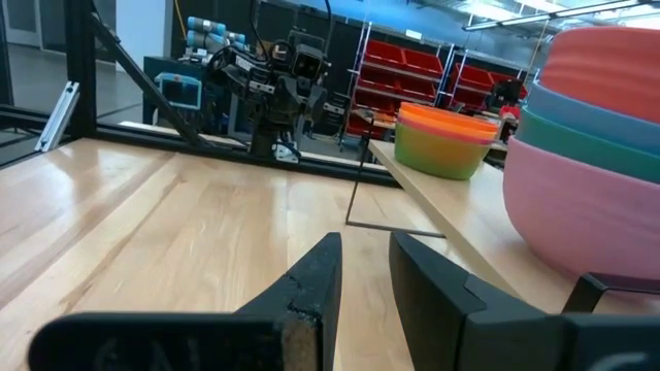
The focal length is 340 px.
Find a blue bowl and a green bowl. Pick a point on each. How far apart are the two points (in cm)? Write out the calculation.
Blue bowl: at (631, 132), depth ~ 15.3 cm
Green bowl: at (543, 134), depth ~ 18.8 cm
Difference across the image ~ 1.8 cm
Depth difference = 18.8 - 15.3 = 3.5 cm
Distance = sqrt(difference across the image**2 + depth difference**2) = sqrt(1.8**2 + 3.5**2) = 3.9 cm
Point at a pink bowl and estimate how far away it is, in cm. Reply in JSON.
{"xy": [583, 209], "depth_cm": 17.7}
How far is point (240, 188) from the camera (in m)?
0.607
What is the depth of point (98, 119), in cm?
74.2
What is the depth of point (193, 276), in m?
0.356
